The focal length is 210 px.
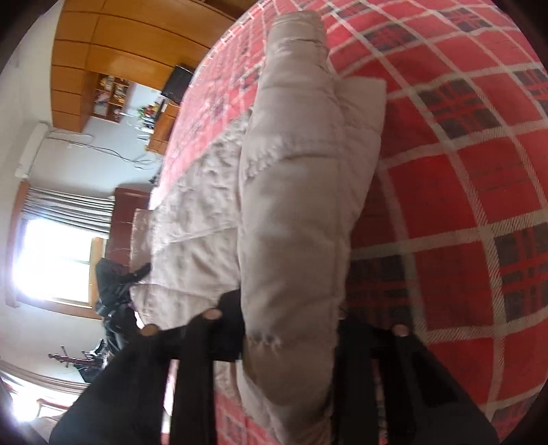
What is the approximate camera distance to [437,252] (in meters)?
0.076

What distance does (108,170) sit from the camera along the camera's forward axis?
95.29 inches

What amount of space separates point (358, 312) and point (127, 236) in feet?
10.439

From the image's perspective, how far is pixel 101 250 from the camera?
7.454 ft

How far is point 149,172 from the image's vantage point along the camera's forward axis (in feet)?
9.321

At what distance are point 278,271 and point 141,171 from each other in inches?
139.29

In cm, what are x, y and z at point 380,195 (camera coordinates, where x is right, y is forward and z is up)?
(5.6, 10.2, 1.7)

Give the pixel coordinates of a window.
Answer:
[51, 260]

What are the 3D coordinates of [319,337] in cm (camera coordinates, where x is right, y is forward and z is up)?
(1.6, 6.9, -4.1)

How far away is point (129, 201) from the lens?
257.4 centimetres

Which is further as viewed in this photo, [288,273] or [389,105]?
[389,105]

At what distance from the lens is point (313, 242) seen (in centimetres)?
7.5

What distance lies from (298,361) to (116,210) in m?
3.327

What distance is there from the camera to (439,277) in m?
0.073

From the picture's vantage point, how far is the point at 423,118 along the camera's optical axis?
0.277 ft

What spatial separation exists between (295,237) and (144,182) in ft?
11.635

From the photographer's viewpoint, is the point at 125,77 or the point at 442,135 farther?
the point at 125,77

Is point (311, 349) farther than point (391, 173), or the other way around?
point (391, 173)
